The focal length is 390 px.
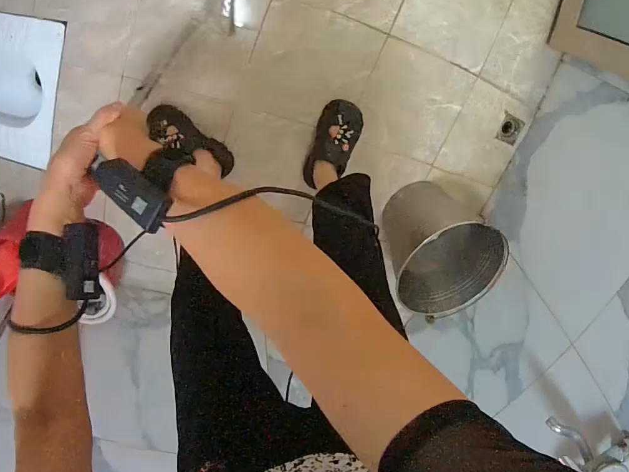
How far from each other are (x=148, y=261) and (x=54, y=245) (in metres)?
0.91

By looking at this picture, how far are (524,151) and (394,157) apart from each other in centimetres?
42.9

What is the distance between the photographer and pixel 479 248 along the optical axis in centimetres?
100.7

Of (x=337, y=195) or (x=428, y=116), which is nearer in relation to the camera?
(x=337, y=195)

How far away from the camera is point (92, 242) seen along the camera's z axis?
30.1 cm

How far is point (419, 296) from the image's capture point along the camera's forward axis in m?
1.07

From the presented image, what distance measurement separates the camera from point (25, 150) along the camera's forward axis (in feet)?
2.79

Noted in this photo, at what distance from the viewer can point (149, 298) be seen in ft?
3.83

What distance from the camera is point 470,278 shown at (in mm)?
1043

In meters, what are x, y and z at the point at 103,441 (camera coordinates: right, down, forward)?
(-0.511, 0.521, 0.746)

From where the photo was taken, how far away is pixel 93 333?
997 mm

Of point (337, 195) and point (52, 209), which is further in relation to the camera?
point (337, 195)

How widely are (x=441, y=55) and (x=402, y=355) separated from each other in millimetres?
868

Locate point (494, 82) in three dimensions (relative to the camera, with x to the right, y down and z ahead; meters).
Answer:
(0.513, -0.421, 0.937)

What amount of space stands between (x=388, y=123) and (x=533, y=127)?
0.47 metres

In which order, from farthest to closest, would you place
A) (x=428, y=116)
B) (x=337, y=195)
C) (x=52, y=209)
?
1. (x=428, y=116)
2. (x=337, y=195)
3. (x=52, y=209)

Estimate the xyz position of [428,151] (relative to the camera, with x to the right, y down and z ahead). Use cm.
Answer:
(33.0, -24.0, 105.4)

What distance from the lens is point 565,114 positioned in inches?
35.02

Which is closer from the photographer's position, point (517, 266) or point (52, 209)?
point (52, 209)

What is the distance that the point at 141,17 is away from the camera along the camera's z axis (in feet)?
2.31

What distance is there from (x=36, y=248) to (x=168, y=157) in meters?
0.16

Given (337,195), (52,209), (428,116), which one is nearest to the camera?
(52,209)

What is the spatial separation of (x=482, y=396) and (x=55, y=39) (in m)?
1.52
